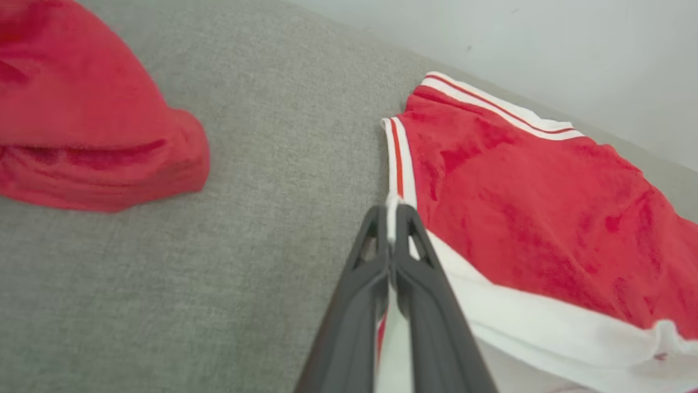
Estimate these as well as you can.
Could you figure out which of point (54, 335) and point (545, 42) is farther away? point (545, 42)
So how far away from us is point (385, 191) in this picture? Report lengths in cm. 20.0 centimeters
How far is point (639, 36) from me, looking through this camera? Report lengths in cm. 52.8 centimeters
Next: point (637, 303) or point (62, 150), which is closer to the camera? point (62, 150)
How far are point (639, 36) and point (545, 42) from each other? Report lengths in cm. 16.2 centimeters
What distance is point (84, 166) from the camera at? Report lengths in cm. 13.2 centimeters
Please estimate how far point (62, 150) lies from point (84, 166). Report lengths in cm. 1.0 centimeters
